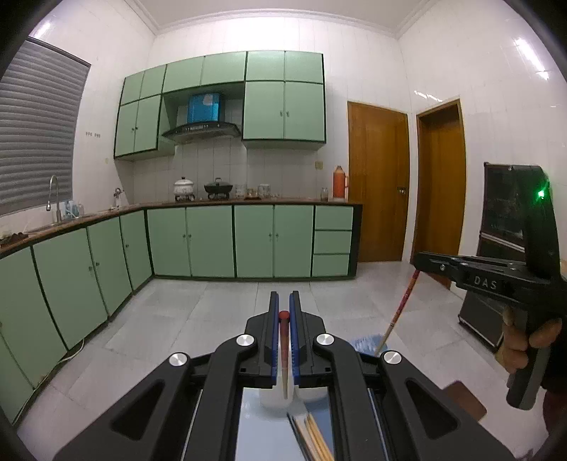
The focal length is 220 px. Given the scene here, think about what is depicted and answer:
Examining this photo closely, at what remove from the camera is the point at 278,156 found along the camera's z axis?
2.310 m

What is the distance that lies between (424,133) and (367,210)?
1.353 meters

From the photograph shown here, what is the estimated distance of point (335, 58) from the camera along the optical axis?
1988 mm

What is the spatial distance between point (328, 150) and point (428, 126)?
4.850 feet

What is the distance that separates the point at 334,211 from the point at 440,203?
1.478 metres

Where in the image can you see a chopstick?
[284, 358]

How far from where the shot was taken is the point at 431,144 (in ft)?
6.983

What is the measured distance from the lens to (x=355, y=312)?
61.27 inches

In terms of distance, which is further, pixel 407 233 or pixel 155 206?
pixel 407 233

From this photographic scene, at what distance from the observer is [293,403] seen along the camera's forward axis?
0.350 m

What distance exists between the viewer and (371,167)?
2385 millimetres

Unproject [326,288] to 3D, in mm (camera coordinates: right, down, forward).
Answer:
(409, 445, 1975)

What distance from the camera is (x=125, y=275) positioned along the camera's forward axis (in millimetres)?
1497

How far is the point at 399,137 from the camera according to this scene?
2295 mm

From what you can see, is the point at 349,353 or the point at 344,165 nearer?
the point at 349,353

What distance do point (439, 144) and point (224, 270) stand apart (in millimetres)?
2900

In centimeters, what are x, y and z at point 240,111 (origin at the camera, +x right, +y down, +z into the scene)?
(-49.4, -148.7, 215.6)
